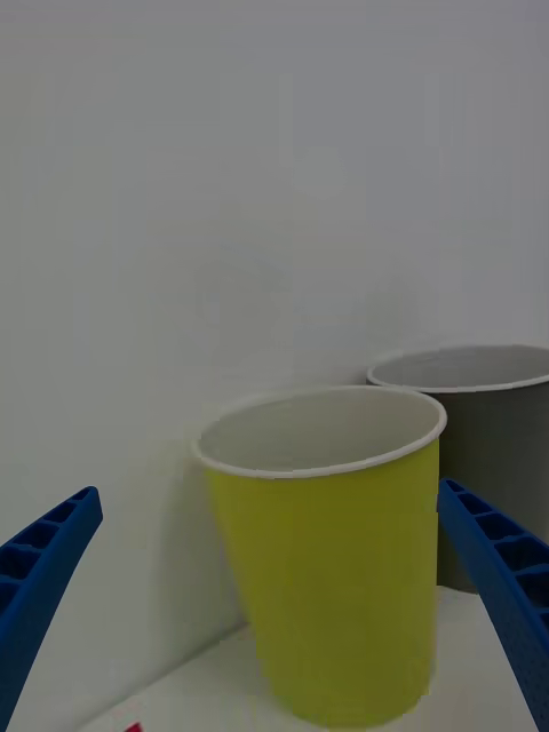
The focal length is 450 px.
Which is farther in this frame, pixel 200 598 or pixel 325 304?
pixel 325 304

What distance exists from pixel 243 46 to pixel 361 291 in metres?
0.282

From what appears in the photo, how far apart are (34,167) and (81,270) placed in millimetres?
84

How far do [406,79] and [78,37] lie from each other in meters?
0.401

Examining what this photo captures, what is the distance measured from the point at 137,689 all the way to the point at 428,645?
0.269 metres

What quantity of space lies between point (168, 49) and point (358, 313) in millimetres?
328

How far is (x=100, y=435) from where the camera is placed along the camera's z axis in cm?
37.5

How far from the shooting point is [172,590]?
16.73 inches

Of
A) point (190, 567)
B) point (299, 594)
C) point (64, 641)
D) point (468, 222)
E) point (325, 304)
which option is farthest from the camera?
point (468, 222)

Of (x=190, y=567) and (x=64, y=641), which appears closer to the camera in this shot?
(x=64, y=641)

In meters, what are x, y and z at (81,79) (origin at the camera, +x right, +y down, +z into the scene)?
(-0.155, -0.234, 0.361)

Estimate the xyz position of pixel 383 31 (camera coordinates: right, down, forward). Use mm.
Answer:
(134, -410, 541)

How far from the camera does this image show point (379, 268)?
55.7cm

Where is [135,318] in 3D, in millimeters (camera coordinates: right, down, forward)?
(-119, -43, 387)

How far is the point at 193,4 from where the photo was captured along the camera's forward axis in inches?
16.05

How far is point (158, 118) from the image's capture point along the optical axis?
0.396 metres

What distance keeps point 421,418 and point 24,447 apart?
1.050 feet

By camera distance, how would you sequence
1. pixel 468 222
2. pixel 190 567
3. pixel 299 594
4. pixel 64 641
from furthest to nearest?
pixel 468 222, pixel 190 567, pixel 64 641, pixel 299 594

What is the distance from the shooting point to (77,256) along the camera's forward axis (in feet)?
1.195

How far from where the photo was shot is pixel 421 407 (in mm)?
385

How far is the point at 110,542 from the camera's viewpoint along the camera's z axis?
0.388 meters

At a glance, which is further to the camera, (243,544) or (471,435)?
(471,435)

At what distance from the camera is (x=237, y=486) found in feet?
0.996
